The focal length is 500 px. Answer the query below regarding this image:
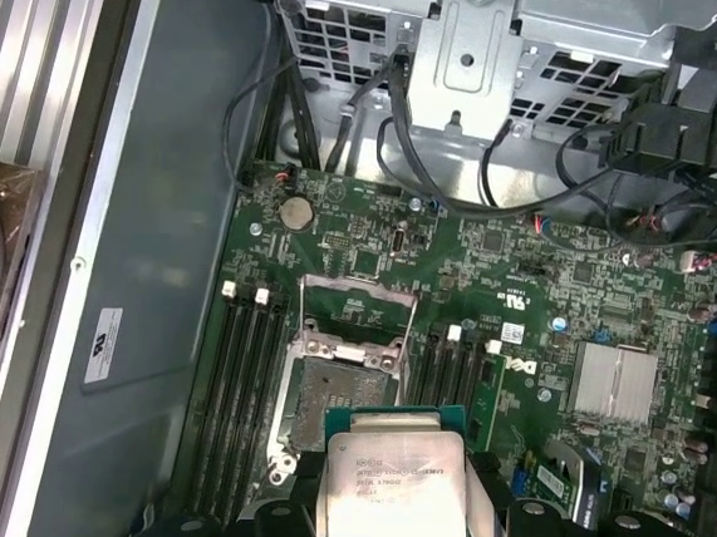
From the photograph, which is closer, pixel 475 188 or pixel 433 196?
pixel 433 196

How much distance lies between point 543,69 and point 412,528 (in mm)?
229

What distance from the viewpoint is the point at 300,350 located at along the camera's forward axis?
0.996 ft

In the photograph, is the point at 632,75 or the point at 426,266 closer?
the point at 632,75

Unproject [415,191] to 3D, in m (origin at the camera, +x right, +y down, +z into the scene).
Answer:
(0.035, -0.048, 0.309)

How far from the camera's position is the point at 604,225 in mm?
318

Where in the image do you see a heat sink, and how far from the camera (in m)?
[617,384], 0.287 m

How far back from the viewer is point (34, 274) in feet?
0.533

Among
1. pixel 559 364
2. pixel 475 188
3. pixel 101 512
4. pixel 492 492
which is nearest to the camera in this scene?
pixel 492 492

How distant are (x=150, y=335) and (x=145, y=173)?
3.32 inches

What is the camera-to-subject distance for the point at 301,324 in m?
0.305

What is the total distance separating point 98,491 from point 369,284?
17.6 centimetres

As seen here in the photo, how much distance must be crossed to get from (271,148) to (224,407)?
0.168 metres

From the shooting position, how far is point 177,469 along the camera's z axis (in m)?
0.302

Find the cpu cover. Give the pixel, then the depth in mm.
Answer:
[355, 285], 308 mm

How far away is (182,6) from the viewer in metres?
0.196

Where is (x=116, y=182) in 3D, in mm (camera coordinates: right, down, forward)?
(-81, -29, 168)

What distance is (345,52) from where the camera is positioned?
28.8 centimetres

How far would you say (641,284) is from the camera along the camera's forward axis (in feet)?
0.990
